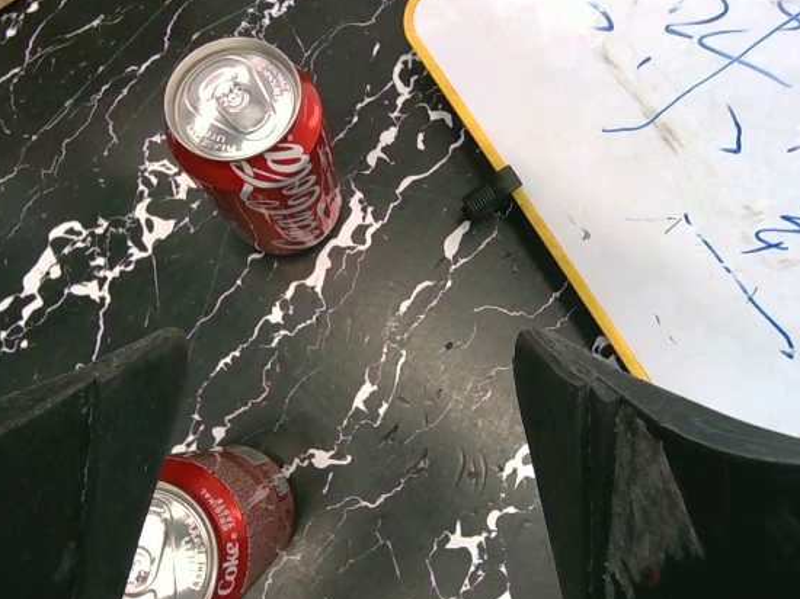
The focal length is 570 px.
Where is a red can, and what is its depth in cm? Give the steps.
Location: (243, 112)
Opposite edges: (205, 191), (318, 93)
Apparent size = sqrt((318 - 205)**2 + (191 - 93)**2) = 150 px
Real size ~ 6.1 cm
Depth = focal length * real size / apparent size = 570 * 6.1 / 150 = 23.2 cm
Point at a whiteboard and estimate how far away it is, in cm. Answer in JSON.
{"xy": [650, 66], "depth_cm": 26.6}
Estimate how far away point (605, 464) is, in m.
0.10
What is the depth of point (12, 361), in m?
0.31
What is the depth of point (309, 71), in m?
0.35
